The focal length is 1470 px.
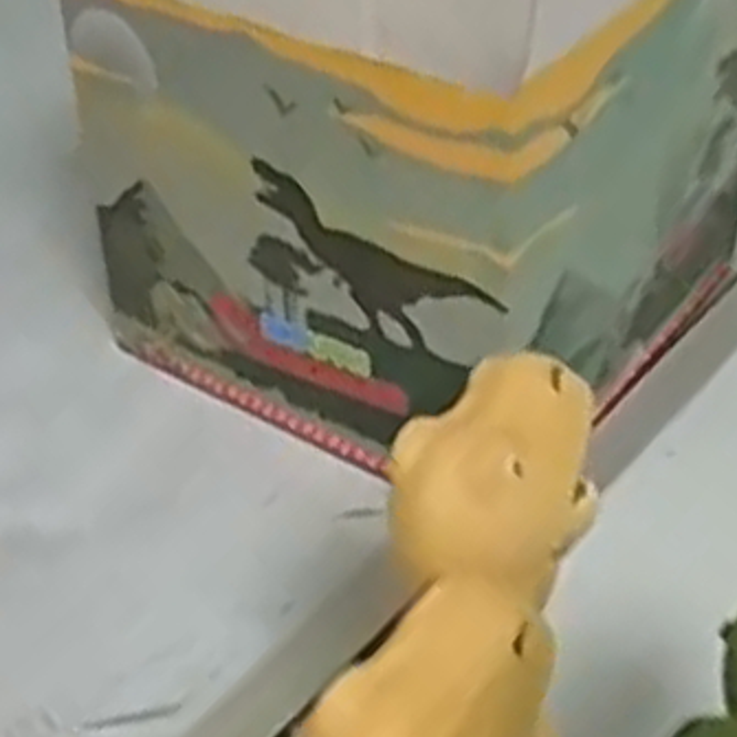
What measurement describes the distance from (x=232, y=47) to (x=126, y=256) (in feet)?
0.477

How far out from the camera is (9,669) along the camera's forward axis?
563 mm

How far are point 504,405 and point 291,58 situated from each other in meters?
0.185

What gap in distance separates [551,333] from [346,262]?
0.084m

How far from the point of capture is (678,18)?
0.561 m

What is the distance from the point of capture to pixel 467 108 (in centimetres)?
50.0

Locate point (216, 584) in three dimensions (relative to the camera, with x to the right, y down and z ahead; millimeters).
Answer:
(-62, 89, 602)

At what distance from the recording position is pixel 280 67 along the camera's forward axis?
535 mm

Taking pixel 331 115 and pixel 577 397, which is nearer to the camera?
pixel 577 397

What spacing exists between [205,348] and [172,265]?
4.1 cm

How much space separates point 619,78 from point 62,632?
30.1 centimetres

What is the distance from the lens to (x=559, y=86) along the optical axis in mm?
506

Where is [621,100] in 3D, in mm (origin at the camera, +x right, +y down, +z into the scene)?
(93, -99, 548)

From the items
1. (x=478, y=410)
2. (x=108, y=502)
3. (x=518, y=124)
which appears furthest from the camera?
(x=108, y=502)

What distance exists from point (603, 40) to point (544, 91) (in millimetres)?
35

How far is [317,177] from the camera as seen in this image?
1.815 feet

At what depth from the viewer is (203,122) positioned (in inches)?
23.13

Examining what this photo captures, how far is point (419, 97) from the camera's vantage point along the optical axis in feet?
1.647

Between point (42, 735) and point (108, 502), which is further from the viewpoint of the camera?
point (108, 502)

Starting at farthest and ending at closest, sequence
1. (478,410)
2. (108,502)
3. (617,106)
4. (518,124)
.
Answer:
1. (108,502)
2. (617,106)
3. (518,124)
4. (478,410)

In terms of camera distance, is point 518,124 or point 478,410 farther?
point 518,124

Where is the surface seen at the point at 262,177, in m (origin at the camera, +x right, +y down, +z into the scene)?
(-0.041, -0.075, 0.572)

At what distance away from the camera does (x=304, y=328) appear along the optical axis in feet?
1.999
